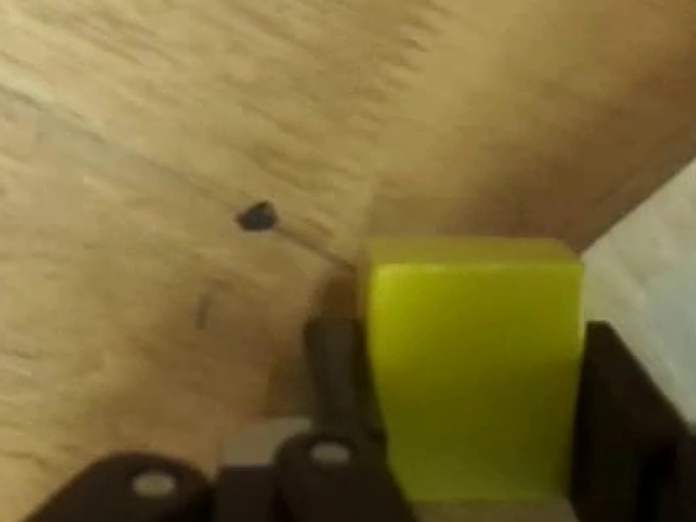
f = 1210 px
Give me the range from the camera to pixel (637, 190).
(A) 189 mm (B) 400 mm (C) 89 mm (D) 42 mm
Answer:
A
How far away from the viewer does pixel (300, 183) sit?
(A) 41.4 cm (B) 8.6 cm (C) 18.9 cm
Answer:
C
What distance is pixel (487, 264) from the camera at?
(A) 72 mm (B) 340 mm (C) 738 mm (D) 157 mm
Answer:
D
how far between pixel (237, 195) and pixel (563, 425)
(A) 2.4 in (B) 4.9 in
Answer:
A
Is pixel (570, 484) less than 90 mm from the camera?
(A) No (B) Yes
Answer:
A
